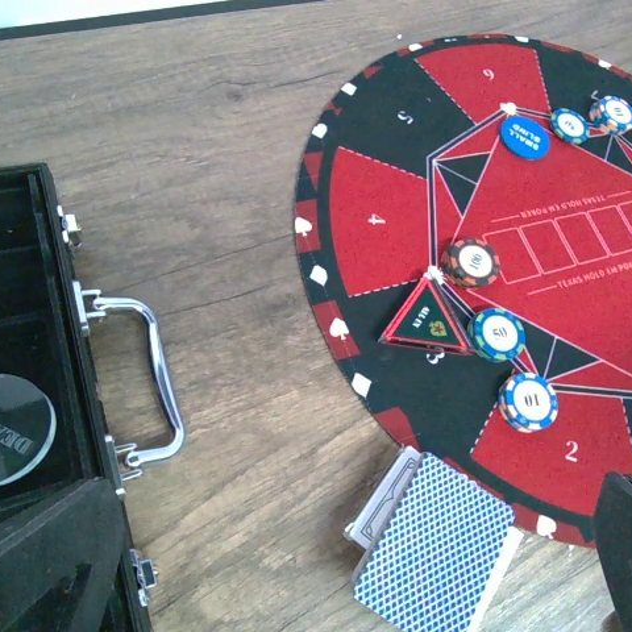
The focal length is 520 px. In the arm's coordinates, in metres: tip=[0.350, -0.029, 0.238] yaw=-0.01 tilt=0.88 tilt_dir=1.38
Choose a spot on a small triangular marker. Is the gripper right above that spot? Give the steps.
Small triangular marker: at (428, 316)
Spot straight below the gripper: (273, 540)
Offset right in the image ≈ 0.101 m
Offset up in the image ≈ 0.149 m
Image right, in the arm's axes = (cos(yaw), sin(yaw)) = (cos(-0.01), sin(-0.01)) = (1.000, -0.010)
Image up, in the arm's axes = (-sin(yaw), cos(yaw)) = (0.010, 1.000)
Move = offset right · image right + offset up · image up = 0.101 · (1.000, -0.010) + 0.149 · (0.010, 1.000) = (0.102, 0.148) m
Goal = tip + move = (0.350, -0.029) + (0.102, 0.148) = (0.452, 0.119) m
Length of the move = √(0.102² + 0.148²) = 0.180 m
Lined up (within 0.02 m)? 0.180 ≥ 0.02, so no
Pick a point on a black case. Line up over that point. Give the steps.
Black case: at (7, 290)
Spot straight below the gripper: (273, 540)
Offset right in the image ≈ -0.170 m
Offset up in the image ≈ 0.139 m
Image right, in the arm's axes = (cos(yaw), sin(yaw)) = (cos(-0.01), sin(-0.01)) = (1.000, -0.010)
Image up, in the arm's axes = (-sin(yaw), cos(yaw)) = (0.010, 1.000)
Move = offset right · image right + offset up · image up = -0.170 · (1.000, -0.010) + 0.139 · (0.010, 1.000) = (-0.169, 0.141) m
Goal = tip + move = (0.350, -0.029) + (-0.169, 0.141) = (0.181, 0.112) m
Length of the move = √((-0.169)² + 0.141²) = 0.220 m
Lined up to begin with (within 0.02 m)? 0.220 ≥ 0.02, so no
